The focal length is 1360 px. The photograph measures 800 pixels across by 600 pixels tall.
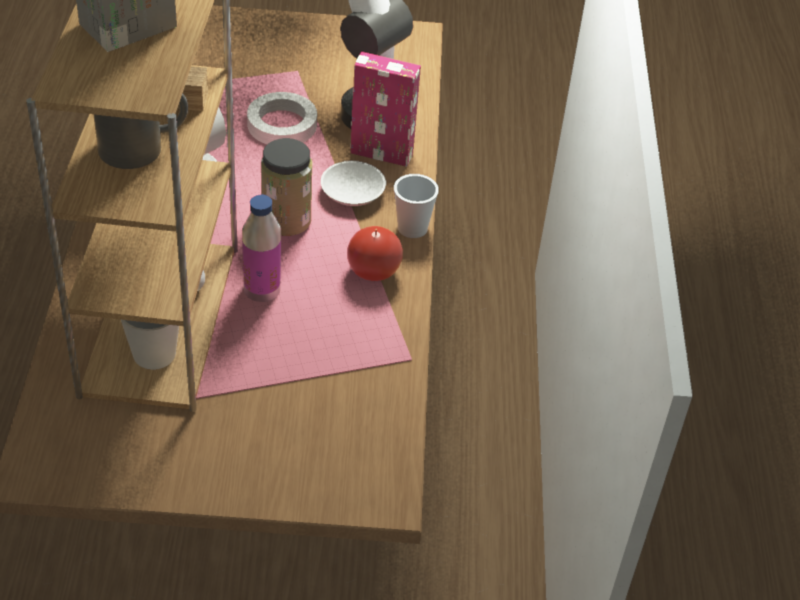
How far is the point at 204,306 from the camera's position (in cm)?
189.9

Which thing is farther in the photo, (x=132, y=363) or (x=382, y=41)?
(x=382, y=41)

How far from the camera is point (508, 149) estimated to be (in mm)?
3187

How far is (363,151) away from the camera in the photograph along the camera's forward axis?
2.16m

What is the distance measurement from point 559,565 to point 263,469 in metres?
0.68

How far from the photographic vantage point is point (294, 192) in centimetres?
195.8

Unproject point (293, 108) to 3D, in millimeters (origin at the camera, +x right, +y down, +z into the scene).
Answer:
(-175, -315, 2228)

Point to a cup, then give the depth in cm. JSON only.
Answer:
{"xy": [414, 204], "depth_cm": 198.1}

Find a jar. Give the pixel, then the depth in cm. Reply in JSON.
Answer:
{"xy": [288, 183], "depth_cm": 194.3}

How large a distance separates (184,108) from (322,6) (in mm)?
2014

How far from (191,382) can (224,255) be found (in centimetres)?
29.3

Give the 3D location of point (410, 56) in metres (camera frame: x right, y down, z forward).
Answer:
(0.018, -0.426, 2.369)

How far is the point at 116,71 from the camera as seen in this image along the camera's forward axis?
1.48 m

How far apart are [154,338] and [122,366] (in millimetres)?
86

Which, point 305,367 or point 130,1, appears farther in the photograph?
point 305,367

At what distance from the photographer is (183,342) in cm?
184.9

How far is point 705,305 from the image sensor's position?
2861 millimetres

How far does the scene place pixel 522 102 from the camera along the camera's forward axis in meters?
3.32

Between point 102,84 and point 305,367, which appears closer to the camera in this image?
point 102,84
